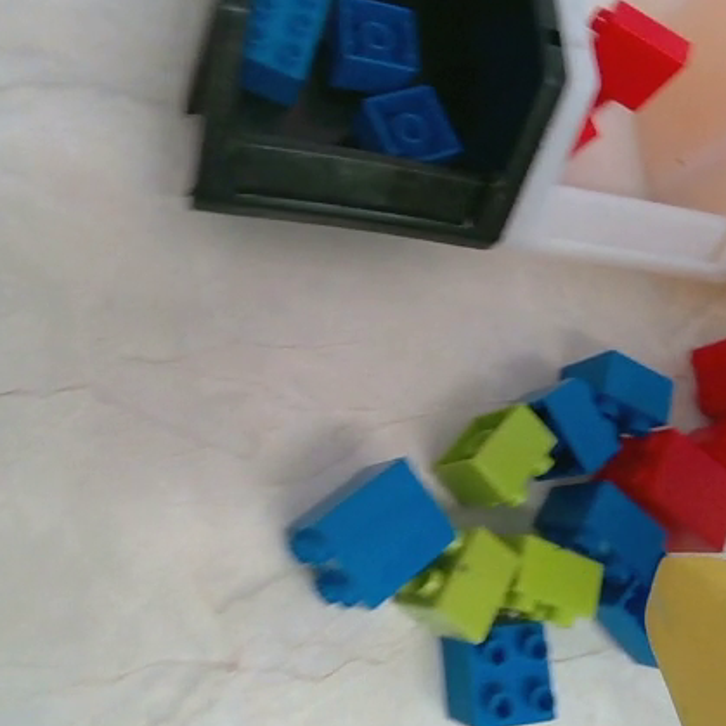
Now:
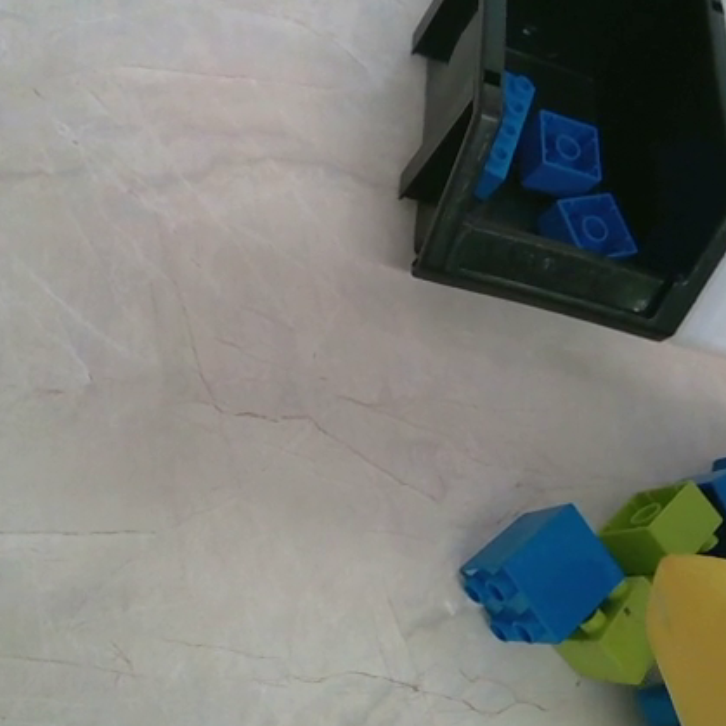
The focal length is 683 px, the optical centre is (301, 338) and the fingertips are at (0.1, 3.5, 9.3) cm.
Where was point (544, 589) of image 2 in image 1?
[371, 554]
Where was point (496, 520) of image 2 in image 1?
[318, 470]
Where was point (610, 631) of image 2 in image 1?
[450, 593]
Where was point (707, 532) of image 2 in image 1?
[540, 455]
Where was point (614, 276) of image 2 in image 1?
[425, 182]
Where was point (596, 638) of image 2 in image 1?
[435, 603]
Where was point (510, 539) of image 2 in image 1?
[333, 501]
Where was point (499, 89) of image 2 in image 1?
out of view
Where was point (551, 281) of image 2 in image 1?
[355, 196]
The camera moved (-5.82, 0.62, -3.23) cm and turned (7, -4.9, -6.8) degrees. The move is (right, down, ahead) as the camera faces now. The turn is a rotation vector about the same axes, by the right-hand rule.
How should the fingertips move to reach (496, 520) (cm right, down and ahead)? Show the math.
Match in image 1: (318, 470)
Lens distortion: small
With the camera's turn undone = (318, 470) rotated by (-7, 4.9, 6.8) degrees = (357, 565)
Shift in x = 357 - 496 = -139 px
Pixels from centre = 357 - 301 = 56 px
Depth = (focal length · move right - pixels from centre · move ahead) / shift = (683 · (-5.82) - 56 · (-3.23)) / (-139) = (-3975.06 - (-180.88)) / (-139) = -3794.18 / (-139) = 27.3 cm
Right of the camera = (x - centre x) · depth / focal length = (496 - 301) · 27.3 / 683 = 7.8 cm
Down from the camera = (y - centre y) · depth / focal length = (520 - 338) · 27.3 / 683 = 7.3 cm
Offset = (right, down, depth) - fingertips = (7.8, 7.3, 27.3) - (0.1, 3.5, 9.3) = (7.7, 3.8, 18.0) cm
Is that point where the fingertips would close? no
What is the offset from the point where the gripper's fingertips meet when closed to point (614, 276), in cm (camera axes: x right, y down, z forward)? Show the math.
Match in image 1: (425, 182)
Lens distortion: small
With the camera's turn undone = (425, 182) rotated by (-7, 4.9, 6.8) degrees = (496, 285)
Shift in x = 496 - 614 = -118 px
Pixels from centre = 496 - 301 = 195 px
Depth = (focal length · move right - pixels from centre · move ahead) / shift = (683 · (-5.82) - 195 · (-3.23)) / (-118) = (-3975.06 - (-629.85)) / (-118) = -3345.21 / (-118) = 28.3 cm
Right of the camera = (x - centre x) · depth / focal length = (614 - 301) · 28.3 / 683 = 13.0 cm
Down from the camera = (y - centre y) · depth / focal length = (276 - 338) · 28.3 / 683 = -2.6 cm
Offset = (right, down, depth) - fingertips = (13.0, -2.6, 28.3) - (0.1, 3.5, 9.3) = (12.9, -6.1, 19.0) cm
Is that point where the fingertips would close? no
